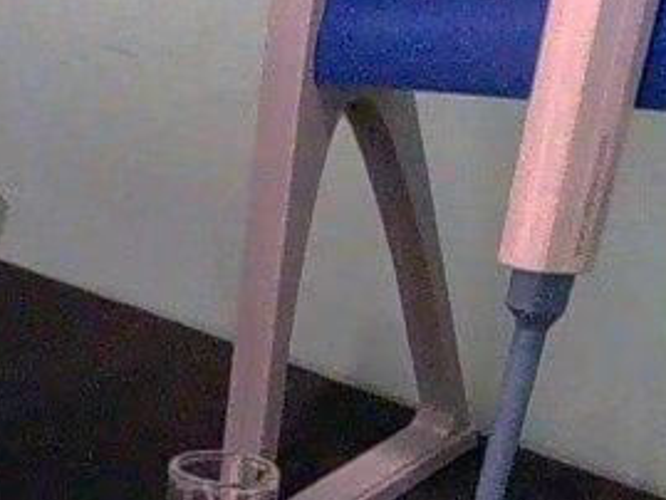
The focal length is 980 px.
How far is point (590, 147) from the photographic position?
0.28 m

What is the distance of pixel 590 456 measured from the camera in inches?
19.29

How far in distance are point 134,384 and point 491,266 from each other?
0.23 metres

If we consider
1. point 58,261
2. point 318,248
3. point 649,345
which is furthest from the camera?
point 58,261

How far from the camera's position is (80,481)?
48.2 centimetres

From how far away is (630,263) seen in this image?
0.45 meters

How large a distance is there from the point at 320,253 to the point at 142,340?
0.15 m

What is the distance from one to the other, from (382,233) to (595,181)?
0.886 feet

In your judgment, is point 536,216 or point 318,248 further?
point 318,248

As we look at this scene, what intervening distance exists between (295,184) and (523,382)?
121 mm

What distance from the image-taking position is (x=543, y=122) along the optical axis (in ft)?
0.91

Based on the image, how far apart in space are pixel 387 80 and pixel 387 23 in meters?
0.02

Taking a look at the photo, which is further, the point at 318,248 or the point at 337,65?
the point at 318,248

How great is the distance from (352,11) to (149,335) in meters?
0.36

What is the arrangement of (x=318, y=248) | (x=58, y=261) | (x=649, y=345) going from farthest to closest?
(x=58, y=261)
(x=318, y=248)
(x=649, y=345)

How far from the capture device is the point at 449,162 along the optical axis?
0.50m

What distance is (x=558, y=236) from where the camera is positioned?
10.95 inches

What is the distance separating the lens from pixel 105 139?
0.69 meters

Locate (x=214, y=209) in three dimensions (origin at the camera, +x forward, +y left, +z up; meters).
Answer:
(0.631, 0.077, 0.026)

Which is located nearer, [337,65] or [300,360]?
[337,65]

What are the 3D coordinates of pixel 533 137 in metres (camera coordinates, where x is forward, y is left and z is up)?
(0.278, -0.053, 0.030)

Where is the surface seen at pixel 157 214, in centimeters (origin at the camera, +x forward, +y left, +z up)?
(67.2, 12.2, 2.5)

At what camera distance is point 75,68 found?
0.68 meters
